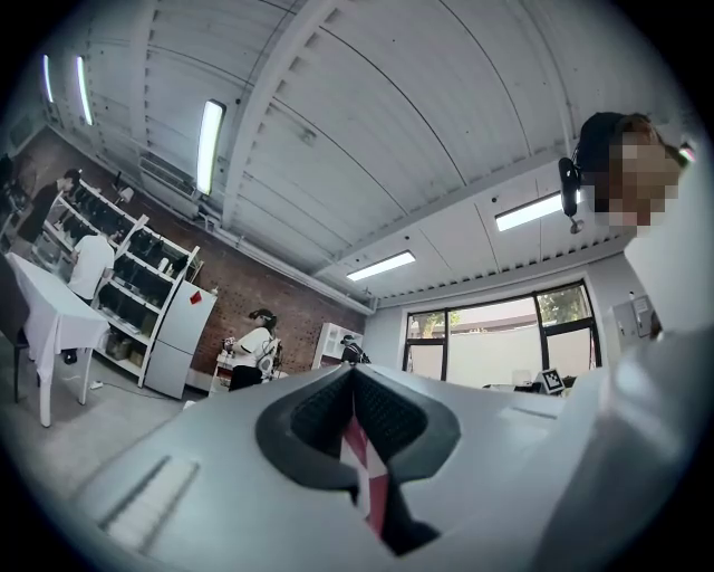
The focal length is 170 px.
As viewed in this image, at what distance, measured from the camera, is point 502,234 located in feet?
5.524

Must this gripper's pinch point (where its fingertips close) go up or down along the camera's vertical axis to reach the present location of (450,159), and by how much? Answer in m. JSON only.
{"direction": "up", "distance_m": 1.163}

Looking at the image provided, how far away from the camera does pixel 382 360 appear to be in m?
3.546

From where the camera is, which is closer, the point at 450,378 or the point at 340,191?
the point at 340,191

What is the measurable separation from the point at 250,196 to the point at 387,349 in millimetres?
3896

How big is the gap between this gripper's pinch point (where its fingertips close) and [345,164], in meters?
1.867

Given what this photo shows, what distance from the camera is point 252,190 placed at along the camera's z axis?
198.1cm

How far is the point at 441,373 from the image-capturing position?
2.789 meters

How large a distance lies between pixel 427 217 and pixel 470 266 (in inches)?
57.28

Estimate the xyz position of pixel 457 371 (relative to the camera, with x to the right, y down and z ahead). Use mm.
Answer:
(2035, 1713, 2651)

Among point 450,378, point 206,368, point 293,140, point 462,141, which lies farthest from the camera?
point 450,378

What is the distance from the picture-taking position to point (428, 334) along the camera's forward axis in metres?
3.360

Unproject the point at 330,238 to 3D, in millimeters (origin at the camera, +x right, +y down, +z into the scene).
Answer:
(-317, -683, 2620)

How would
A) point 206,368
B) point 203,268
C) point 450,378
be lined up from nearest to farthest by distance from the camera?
1. point 206,368
2. point 203,268
3. point 450,378

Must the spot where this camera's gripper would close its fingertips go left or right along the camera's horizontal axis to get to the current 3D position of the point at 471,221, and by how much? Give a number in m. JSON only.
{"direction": "right", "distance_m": 1.443}

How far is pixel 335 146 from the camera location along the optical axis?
1.352 m

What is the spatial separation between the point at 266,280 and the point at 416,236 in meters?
2.721

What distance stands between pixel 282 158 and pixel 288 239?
4.984ft

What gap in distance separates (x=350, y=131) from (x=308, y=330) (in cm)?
331.1

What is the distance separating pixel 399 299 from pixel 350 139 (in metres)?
3.329

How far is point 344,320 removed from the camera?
4.029 metres

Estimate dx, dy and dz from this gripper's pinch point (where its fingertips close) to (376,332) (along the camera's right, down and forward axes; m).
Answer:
(0.633, 1.216, 3.937)

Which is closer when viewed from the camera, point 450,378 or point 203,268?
point 203,268

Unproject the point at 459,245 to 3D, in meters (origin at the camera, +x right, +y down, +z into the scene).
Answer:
(1.520, -0.507, 2.094)

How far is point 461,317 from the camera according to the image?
10.020 ft

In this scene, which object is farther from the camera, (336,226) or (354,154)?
(336,226)

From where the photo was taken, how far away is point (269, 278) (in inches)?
120.53
